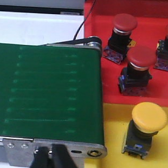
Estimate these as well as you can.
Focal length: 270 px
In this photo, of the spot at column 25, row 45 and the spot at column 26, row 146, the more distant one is the spot at column 25, row 45.
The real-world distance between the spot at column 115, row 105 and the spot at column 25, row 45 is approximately 152 mm.
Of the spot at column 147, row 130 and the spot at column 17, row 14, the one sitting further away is the spot at column 17, row 14.
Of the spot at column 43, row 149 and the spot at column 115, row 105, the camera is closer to the spot at column 43, row 149.
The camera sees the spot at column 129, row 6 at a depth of 536 mm.
